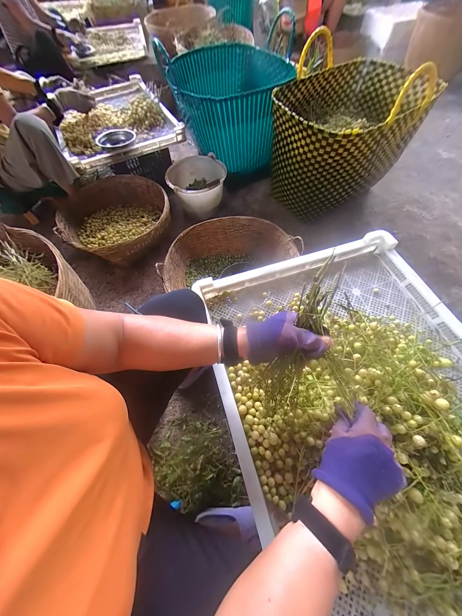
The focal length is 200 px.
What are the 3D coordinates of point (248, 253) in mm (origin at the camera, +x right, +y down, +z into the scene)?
(86, -271, 1003)

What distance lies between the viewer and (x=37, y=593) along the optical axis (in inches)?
5.16

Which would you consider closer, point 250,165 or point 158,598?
point 158,598

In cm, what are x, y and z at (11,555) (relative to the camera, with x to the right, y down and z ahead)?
(-14.0, 15.8, 13.0)

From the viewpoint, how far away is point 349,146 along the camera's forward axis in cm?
74.7

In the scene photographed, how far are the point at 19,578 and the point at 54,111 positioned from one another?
5.226 ft

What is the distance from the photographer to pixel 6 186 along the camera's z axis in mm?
1047

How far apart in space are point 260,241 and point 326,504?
0.910 m

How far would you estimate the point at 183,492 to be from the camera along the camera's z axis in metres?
0.586

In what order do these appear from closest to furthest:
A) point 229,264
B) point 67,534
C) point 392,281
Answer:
point 67,534 < point 392,281 < point 229,264

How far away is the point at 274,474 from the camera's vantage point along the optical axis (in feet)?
1.273

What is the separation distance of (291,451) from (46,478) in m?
0.370

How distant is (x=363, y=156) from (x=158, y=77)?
5.416 feet

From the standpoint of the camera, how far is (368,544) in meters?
0.335

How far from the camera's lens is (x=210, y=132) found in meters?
0.993

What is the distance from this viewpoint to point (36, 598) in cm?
13.0

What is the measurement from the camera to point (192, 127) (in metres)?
1.036

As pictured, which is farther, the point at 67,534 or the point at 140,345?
the point at 140,345

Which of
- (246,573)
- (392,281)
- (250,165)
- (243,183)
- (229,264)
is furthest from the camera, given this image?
(243,183)

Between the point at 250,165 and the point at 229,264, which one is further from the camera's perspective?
the point at 250,165

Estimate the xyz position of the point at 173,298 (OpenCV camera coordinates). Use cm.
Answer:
(-11.3, -2.0, 40.0)

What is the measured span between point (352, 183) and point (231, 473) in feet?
4.022

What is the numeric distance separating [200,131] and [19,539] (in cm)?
136.9
